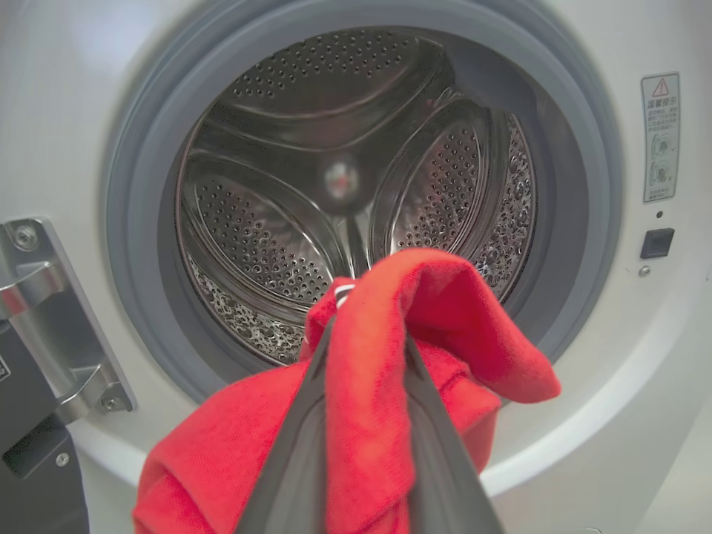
Answer this for the image: the spot at (x=65, y=177) closer to the camera than the spot at (x=561, y=158)?

Yes.

The spot at (x=78, y=308) or the spot at (x=701, y=371), farther from camera?

The spot at (x=701, y=371).

Is it the case that the spot at (x=696, y=133) lies farther from the camera than the spot at (x=548, y=274)?

No.

Estimate the camera's range to the spot at (x=144, y=122).

17.6 centimetres.

